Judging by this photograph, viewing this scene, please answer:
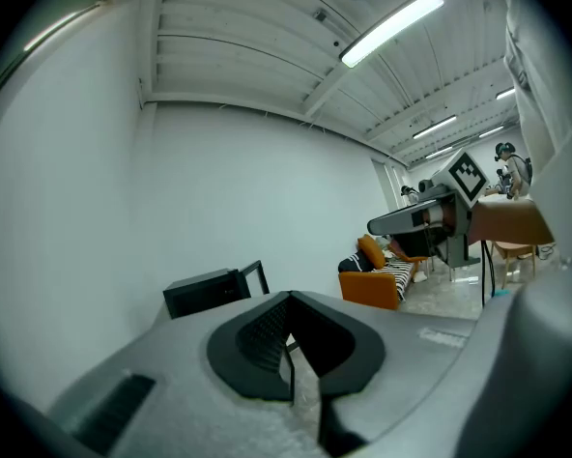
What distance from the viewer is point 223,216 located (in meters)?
1.130

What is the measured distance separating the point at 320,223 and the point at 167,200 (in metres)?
1.513

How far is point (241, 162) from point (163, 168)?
2.254 feet

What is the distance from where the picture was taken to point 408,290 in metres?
1.476

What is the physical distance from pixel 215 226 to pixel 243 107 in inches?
57.92

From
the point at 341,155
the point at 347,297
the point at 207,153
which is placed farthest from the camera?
the point at 341,155

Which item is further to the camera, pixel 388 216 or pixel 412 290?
pixel 412 290

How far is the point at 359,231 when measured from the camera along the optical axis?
209.5cm

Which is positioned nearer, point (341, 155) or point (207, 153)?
point (207, 153)

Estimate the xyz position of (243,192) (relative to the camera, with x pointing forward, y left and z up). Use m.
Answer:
(1.247, 0.385, 0.324)

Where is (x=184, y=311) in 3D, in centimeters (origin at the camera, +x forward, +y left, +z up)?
(59.2, 50.8, -42.2)

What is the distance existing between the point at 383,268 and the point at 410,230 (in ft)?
6.308

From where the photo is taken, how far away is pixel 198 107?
1.109 metres

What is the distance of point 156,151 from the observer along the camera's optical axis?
2.888 feet

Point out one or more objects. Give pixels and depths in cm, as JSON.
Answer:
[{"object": "cabinet", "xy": [210, 291], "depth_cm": 69.5}]

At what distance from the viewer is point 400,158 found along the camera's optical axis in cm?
416.0

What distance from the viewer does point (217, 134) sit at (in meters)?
1.192

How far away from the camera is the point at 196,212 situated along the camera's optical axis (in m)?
1.023
